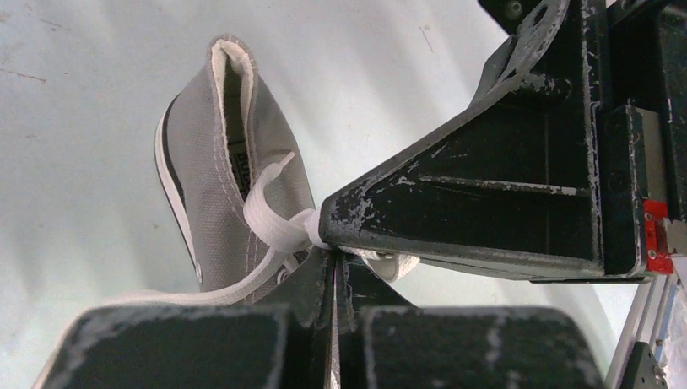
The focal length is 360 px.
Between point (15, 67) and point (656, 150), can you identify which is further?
point (15, 67)

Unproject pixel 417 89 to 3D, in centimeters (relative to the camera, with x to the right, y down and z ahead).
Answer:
(6.1, -8.7, 30.2)

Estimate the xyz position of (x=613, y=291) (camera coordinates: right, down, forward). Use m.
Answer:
(0.321, 0.116, 0.429)

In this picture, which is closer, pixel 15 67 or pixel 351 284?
pixel 351 284

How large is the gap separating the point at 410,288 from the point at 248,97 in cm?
16.9

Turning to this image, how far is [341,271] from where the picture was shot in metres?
0.103

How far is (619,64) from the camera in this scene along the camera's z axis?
0.120 meters

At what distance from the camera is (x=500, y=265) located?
0.357 ft

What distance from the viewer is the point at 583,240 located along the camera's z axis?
10.3 centimetres

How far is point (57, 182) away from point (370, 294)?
0.145 m

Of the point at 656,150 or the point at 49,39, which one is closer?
the point at 656,150

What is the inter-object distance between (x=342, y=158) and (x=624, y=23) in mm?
156

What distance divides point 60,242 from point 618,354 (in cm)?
51.5

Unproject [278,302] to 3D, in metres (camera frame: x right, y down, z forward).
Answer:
(-0.014, 0.024, 0.080)

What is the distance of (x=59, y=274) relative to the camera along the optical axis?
0.472 ft

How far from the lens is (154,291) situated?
161 millimetres

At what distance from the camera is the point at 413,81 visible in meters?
0.302

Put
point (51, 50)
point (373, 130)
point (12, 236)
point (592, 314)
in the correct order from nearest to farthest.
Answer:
point (12, 236), point (51, 50), point (373, 130), point (592, 314)

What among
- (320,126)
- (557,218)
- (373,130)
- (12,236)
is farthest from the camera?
(373,130)

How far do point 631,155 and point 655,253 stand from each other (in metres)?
0.027

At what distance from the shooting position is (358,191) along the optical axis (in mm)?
109

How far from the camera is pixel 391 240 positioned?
107 millimetres
